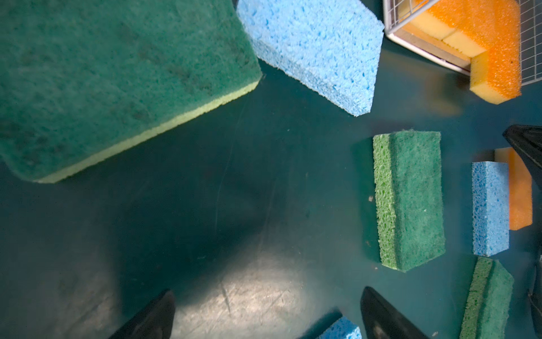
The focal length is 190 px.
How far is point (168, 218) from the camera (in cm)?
10.6
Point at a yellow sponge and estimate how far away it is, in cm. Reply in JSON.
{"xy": [488, 87], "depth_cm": 20.4}
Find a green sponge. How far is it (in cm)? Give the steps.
Position in the image: (407, 151)
Edges: (406, 131), (412, 267)
Size in pixels = sqrt((412 - 406)**2 + (267 - 131)**2) = 136 px
True size ~ 11.2 cm
Distance from the camera = focal length * true size / size in pixels = 190 * 11.2 / 136 = 15.6 cm
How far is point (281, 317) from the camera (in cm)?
13.6
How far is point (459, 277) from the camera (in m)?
0.243
